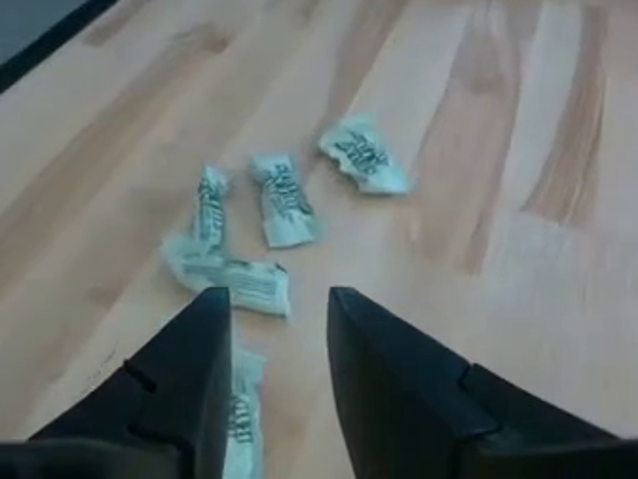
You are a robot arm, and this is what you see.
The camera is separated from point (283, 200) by 28 centimetres.
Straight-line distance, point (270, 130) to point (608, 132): 18 centimetres.
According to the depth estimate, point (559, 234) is 30 centimetres from the camera.
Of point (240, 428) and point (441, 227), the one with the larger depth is point (441, 227).
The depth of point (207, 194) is 27 centimetres.
